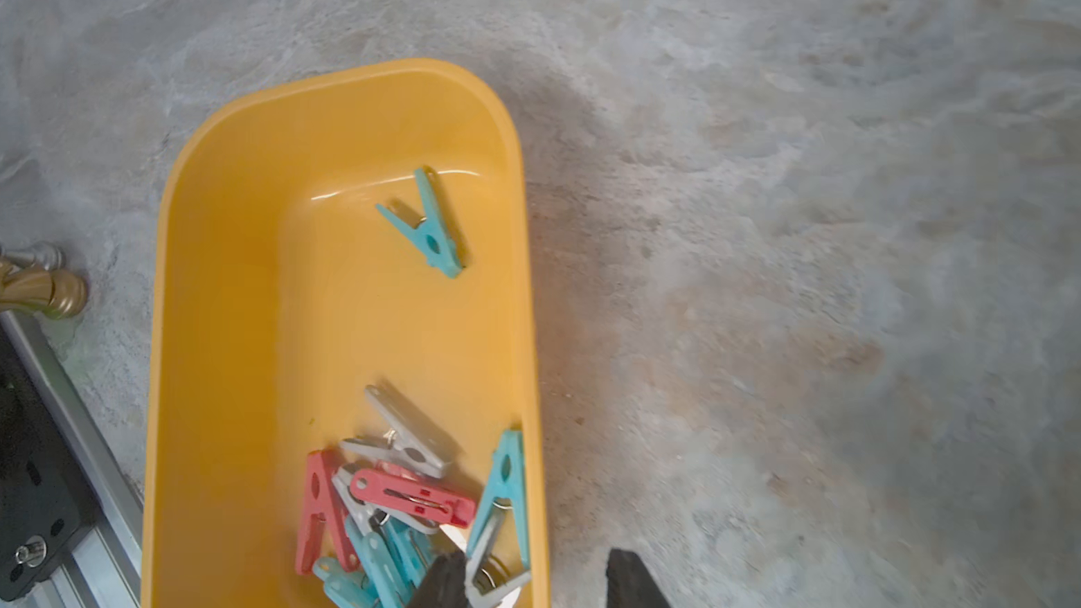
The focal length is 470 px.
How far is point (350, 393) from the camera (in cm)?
24.5
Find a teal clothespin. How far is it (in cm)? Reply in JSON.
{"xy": [427, 236], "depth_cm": 23.7}
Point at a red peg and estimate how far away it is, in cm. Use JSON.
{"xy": [427, 501], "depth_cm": 21.2}
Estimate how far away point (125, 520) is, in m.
0.27
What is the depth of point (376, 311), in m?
0.25
